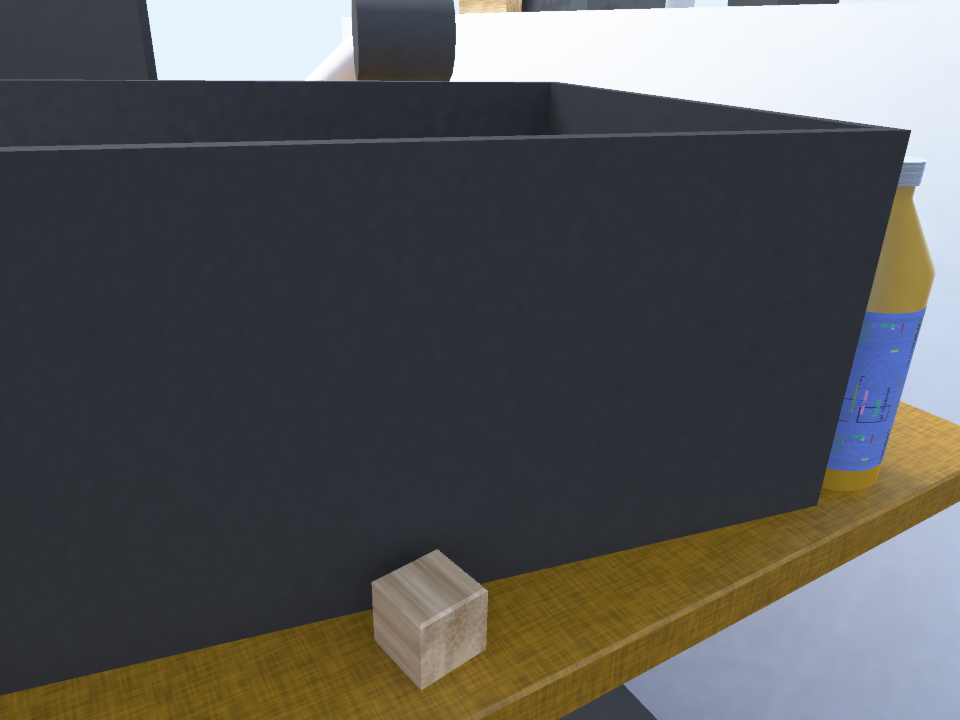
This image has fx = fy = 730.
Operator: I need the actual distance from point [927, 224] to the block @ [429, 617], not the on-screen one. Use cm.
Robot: 69.6 cm
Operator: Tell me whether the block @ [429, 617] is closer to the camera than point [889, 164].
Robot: Yes
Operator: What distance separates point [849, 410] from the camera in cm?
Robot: 43.8 cm
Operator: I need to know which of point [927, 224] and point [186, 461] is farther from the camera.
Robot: Point [927, 224]
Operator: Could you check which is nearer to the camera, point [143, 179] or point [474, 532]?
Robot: Point [143, 179]
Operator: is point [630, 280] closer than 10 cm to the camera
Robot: No
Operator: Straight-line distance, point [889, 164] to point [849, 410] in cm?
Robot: 15.0 cm
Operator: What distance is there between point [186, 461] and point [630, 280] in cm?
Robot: 20.6 cm
